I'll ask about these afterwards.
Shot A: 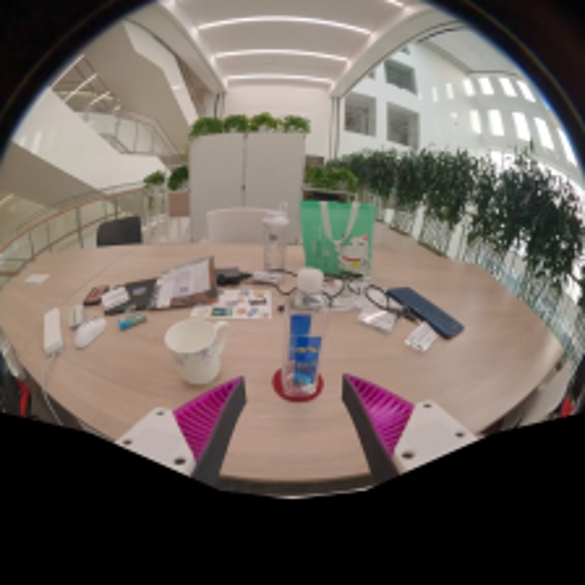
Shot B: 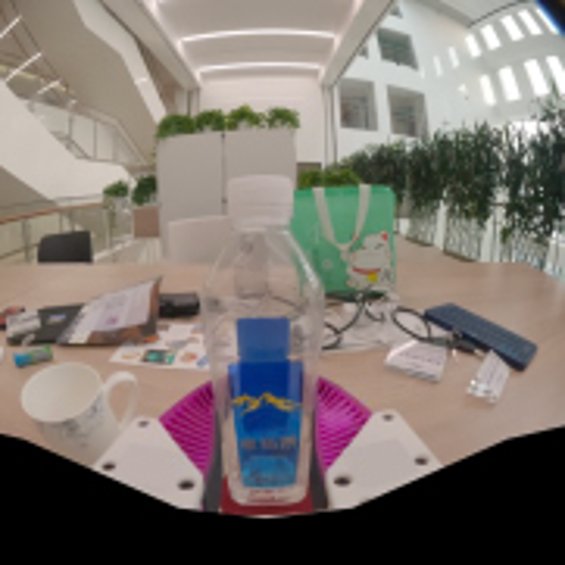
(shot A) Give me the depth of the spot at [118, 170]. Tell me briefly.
Close to 2.675 metres.
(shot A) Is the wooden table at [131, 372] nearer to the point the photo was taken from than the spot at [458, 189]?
yes
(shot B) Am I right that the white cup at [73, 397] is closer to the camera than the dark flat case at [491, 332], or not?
yes
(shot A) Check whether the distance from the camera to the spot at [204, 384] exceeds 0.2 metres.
yes
